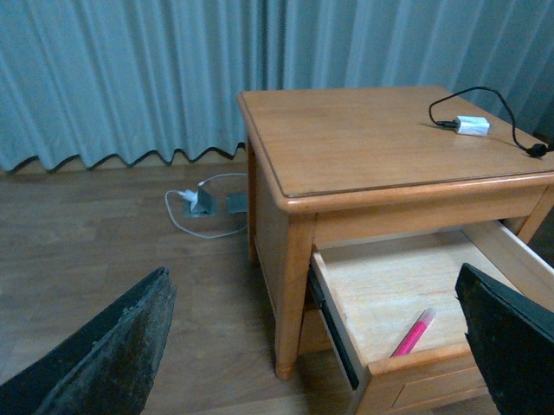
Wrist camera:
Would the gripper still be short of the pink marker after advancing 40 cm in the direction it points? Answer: no
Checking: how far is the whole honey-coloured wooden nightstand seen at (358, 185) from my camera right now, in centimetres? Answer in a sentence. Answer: It's about 46.0 cm away.
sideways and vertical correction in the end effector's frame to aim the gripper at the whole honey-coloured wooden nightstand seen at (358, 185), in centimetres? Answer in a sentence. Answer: It's 10.1 cm right and 12.9 cm down.
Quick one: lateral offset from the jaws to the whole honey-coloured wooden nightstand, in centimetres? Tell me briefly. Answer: 10.1 cm right, roughly.
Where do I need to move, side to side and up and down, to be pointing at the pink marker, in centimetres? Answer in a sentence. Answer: Adjust 17.0 cm right and 32.4 cm down.
